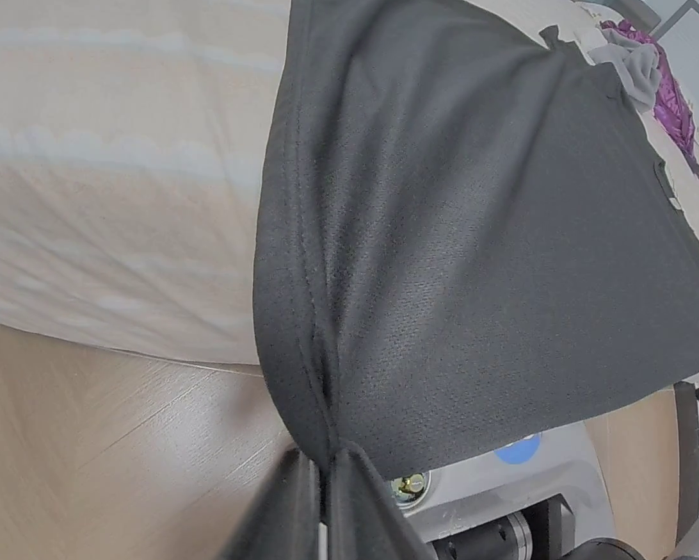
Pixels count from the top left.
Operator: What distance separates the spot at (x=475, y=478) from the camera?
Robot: Depth: 29.5 cm.
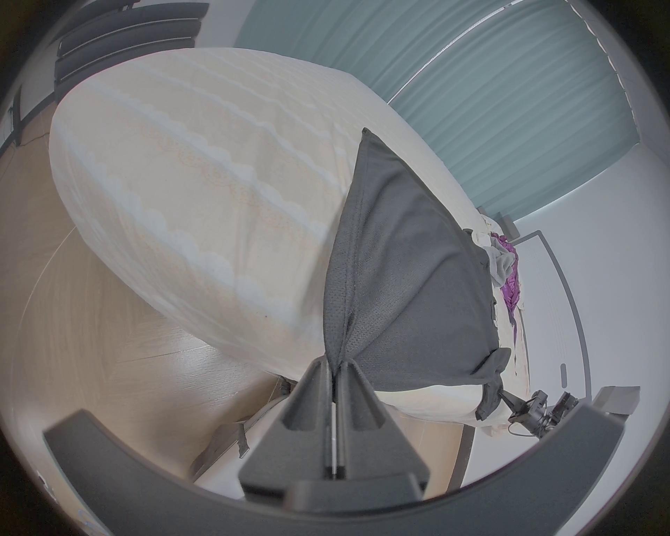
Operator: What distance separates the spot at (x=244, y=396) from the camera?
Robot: Depth: 40.4 cm.
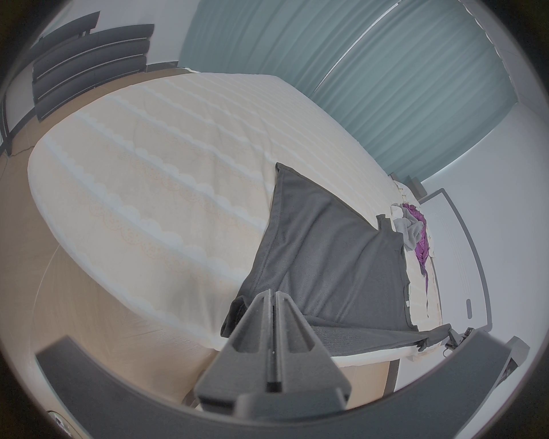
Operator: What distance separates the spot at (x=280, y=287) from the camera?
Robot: Depth: 17.3 cm.
